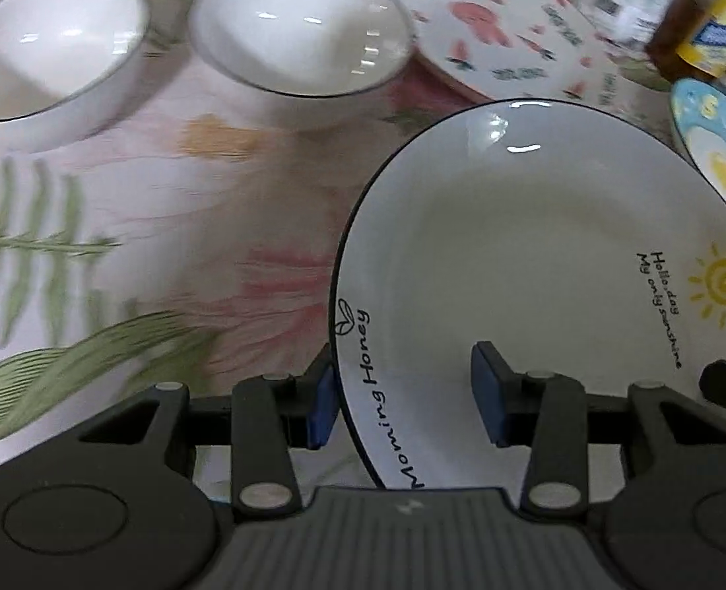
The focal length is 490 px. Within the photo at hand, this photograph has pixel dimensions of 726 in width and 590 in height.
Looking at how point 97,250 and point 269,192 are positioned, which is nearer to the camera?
point 97,250

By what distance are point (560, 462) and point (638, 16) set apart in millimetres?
467

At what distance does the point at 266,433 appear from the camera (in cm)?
8.1

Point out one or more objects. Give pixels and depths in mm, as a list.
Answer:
- floral tablecloth [71,227]: 214 mm

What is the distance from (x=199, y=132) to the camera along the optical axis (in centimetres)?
25.1

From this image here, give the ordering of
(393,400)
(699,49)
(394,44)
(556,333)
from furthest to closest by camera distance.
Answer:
(699,49), (394,44), (556,333), (393,400)

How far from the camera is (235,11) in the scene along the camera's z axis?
0.236 m

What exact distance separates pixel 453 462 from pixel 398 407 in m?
0.023

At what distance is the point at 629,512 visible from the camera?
0.055 metres

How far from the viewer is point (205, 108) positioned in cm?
25.8

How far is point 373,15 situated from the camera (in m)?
0.253

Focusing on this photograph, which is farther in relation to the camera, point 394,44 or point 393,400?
point 394,44

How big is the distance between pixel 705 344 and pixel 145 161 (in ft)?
0.932

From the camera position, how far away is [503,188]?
175mm

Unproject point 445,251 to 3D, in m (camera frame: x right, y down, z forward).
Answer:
(0.028, -0.015, 0.165)

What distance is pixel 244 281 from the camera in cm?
22.6

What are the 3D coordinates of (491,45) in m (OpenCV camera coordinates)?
(0.098, -0.192, 0.337)

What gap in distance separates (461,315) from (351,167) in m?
0.134
